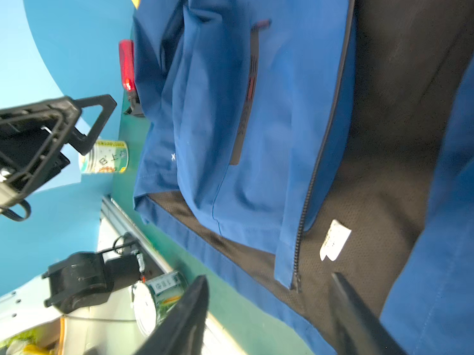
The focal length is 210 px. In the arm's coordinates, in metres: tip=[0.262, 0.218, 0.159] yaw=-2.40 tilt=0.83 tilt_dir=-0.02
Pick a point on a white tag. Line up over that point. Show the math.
White tag: at (333, 241)
Where the gripper would land: (347, 232)
Offset right in the picture ≈ -0.013 m
Offset up in the picture ≈ -0.010 m
Picture right, in the arm's axes = (cos(yaw), sin(yaw)) = (cos(-2.40), sin(-2.40)) = (-0.737, -0.675)
Picture up, in the arm's axes = (-sin(yaw), cos(yaw)) = (0.675, -0.737)
Move = offset right · picture right + offset up · picture up = -0.013 · (-0.737, -0.675) + (-0.010) · (0.675, -0.737) = (0.003, 0.016) m
New position = tip + move = (0.262, 0.218) + (0.003, 0.016) = (0.265, 0.234) m
Length of the move = √(0.003² + 0.016²) = 0.016 m
Lined up to begin with (within 0.02 m)? 0.016 < 0.02, so yes
